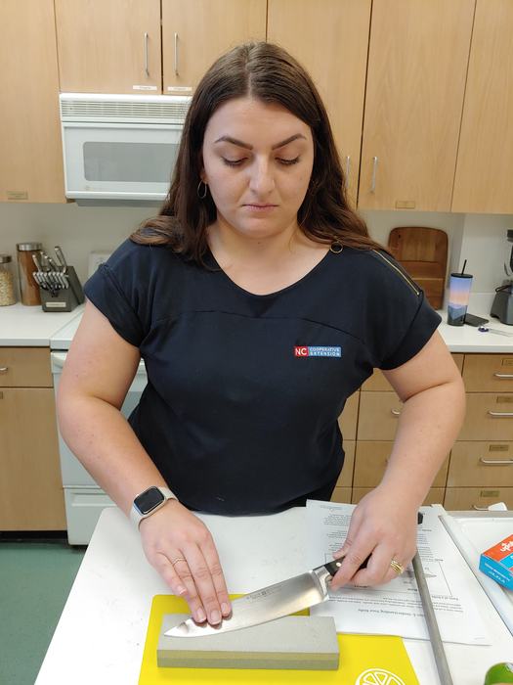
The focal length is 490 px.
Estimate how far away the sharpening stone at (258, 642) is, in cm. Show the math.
Edges: (158, 642), (338, 643)
True span ≈ 20.9 cm
Span in the image = sqrt((338 - 158)^2 + (643 - 642)^2) = 180 px
Depth = focal length * true span / span in the image = 490 * 20.9 / 180 = 56.9 cm
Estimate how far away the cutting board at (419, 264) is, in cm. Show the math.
Edges: (434, 228), (434, 309)
True span ≈ 38.6 cm
Span in the image = 309 - 228 = 81 px
Depth = focal length * true span / span in the image = 490 * 38.6 / 81 = 233.5 cm
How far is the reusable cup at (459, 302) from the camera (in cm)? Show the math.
Edges: (461, 273), (456, 326)
True span ≈ 22.4 cm
Span in the image = sqrt((461 - 456)^2 + (326 - 273)^2) = 53 px
Depth = focal length * true span / span in the image = 490 * 22.4 / 53 = 207.1 cm
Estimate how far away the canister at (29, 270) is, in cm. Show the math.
Edges: (29, 242), (29, 306)
True span ≈ 29.6 cm
Span in the image = 306 - 242 = 64 px
Depth = focal length * true span / span in the image = 490 * 29.6 / 64 = 226.6 cm
